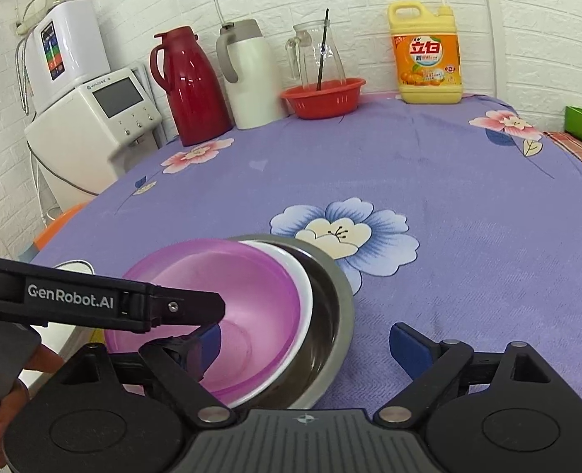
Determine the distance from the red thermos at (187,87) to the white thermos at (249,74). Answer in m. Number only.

0.16

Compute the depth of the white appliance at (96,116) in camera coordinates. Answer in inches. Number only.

25

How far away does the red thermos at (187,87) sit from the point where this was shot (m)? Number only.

0.64

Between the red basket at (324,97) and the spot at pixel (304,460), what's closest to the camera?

spot at pixel (304,460)

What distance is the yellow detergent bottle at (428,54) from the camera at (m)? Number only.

0.51

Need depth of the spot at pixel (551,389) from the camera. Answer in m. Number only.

0.05

